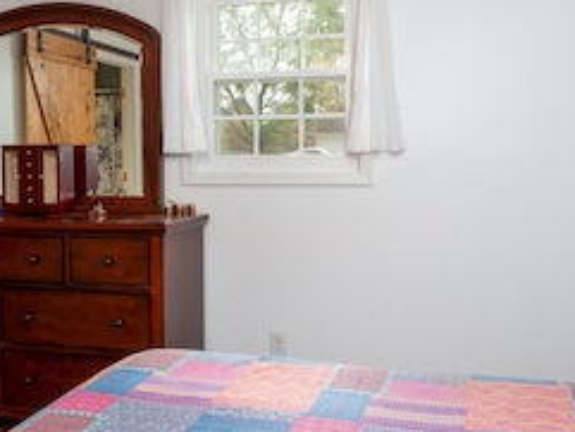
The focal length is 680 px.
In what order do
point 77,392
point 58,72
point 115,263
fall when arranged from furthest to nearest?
point 58,72 → point 115,263 → point 77,392

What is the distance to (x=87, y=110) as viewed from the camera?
3.34 m

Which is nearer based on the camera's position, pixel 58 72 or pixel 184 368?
pixel 184 368

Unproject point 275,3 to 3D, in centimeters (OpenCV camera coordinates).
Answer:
(-6, -100, 311)

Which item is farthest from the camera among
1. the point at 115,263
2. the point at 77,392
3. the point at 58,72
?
the point at 58,72

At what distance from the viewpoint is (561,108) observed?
2834 mm

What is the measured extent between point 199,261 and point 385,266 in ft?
2.83

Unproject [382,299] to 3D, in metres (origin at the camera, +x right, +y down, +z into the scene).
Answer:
(0.42, 0.37, 3.06)

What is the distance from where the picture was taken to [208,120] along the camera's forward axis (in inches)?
127

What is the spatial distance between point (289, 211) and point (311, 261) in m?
0.25

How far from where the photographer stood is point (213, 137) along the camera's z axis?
324 cm

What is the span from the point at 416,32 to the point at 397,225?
2.80 ft

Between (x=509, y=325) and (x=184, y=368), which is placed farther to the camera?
(x=509, y=325)

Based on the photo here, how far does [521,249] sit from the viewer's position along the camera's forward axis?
2918mm

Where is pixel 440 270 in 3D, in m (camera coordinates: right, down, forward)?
(0.67, 0.23, 2.99)

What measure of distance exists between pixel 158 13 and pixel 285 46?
2.09 feet

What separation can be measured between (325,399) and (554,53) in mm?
1934

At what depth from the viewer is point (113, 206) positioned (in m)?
3.32

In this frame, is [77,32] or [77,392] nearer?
[77,392]

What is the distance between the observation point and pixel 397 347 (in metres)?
3.06

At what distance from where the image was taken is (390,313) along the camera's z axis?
10.0ft

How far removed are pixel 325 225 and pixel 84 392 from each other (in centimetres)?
162

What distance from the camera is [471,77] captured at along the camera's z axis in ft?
9.53
